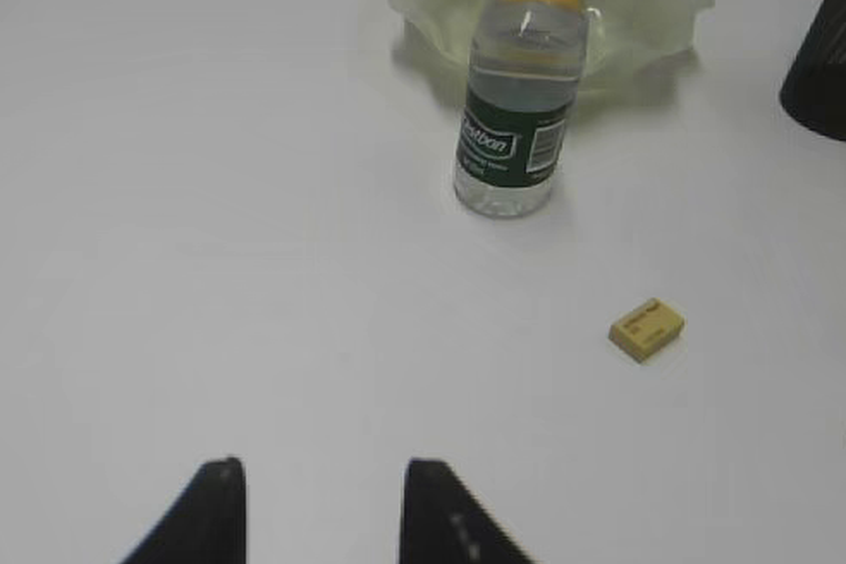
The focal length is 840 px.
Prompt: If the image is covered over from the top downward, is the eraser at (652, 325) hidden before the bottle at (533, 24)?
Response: No.

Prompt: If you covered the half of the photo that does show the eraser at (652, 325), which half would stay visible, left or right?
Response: Left.

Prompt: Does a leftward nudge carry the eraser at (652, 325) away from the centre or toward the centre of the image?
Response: Toward the centre.

